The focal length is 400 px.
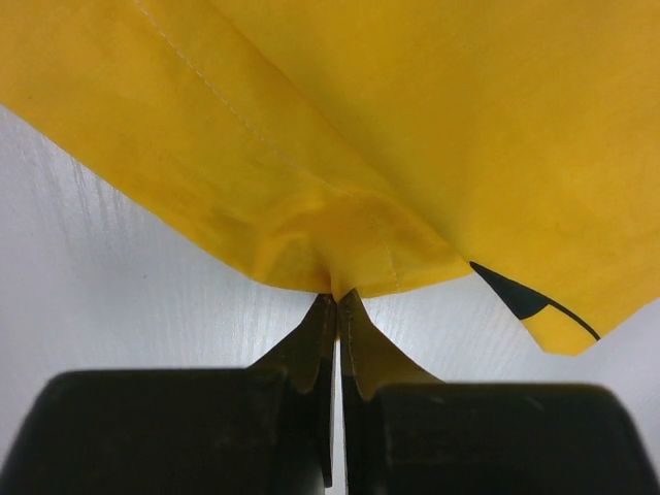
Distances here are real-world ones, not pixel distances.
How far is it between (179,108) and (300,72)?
3.1 centimetres

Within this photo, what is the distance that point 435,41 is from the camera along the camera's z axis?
9.6cm

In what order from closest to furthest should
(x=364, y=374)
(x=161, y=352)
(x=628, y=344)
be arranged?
(x=364, y=374) → (x=161, y=352) → (x=628, y=344)

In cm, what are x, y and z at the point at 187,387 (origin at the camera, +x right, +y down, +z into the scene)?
(-1.2, 1.2, 3.4)

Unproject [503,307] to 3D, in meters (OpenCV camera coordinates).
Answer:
(0.067, 0.024, 0.160)

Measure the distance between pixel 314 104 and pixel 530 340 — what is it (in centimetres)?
13.9

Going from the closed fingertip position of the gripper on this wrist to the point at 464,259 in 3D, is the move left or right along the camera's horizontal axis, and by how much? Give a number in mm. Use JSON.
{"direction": "right", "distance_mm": 42}

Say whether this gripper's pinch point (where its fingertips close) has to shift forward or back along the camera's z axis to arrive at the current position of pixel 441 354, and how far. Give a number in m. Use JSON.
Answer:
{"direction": "forward", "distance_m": 0.023}

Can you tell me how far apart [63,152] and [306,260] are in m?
0.073

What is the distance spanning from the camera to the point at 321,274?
13.4 centimetres

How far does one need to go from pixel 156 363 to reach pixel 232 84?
11.0 centimetres

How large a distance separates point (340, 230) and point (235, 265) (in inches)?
1.39

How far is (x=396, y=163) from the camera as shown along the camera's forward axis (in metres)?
0.115

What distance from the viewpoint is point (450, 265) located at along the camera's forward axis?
135 mm

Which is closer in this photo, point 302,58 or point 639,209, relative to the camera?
point 302,58

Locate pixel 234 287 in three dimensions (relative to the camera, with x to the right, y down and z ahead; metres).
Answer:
(-0.034, 0.013, 0.136)

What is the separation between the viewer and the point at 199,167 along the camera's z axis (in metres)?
0.109

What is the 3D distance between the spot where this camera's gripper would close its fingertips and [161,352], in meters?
0.069

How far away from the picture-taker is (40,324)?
0.444 ft

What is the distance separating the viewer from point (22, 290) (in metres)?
0.126

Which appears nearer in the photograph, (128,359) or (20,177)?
(20,177)

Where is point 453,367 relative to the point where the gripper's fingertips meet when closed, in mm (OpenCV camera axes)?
(52, 34, 30)

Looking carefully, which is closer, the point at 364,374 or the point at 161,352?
the point at 364,374

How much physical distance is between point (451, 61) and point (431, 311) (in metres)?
0.091

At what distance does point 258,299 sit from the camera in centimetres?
14.1

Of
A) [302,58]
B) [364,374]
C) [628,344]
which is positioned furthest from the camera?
[628,344]

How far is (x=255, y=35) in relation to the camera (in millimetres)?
92
